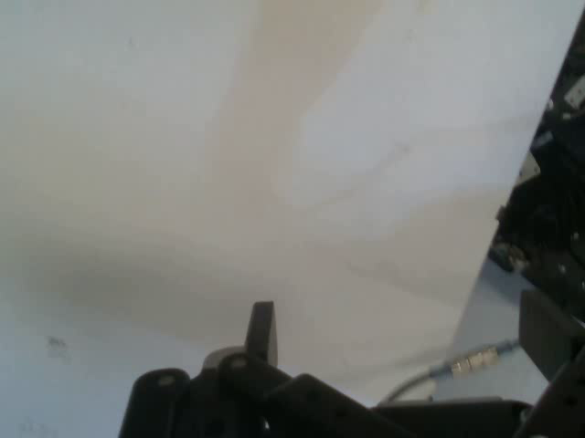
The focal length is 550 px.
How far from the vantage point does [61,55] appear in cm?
46.5

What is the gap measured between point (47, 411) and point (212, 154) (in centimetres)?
27.2

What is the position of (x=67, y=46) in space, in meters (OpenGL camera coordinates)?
(-0.188, 0.144, -0.464)

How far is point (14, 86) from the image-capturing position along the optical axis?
0.47 metres

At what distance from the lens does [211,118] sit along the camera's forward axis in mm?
471

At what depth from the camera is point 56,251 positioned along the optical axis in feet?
1.58

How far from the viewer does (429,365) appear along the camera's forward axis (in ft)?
1.62

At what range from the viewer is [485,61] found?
468mm

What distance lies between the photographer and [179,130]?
47.2 cm

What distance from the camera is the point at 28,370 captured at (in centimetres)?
49.1

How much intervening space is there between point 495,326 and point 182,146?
0.46 meters

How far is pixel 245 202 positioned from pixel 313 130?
85 mm

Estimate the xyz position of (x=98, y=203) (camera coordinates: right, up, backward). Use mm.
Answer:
(-167, 12, -478)

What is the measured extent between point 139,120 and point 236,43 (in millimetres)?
105

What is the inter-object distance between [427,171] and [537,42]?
0.458ft

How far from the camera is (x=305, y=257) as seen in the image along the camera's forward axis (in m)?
0.48

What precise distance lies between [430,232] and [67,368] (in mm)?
341

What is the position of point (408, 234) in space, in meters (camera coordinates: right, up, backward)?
(0.100, -0.014, -0.483)
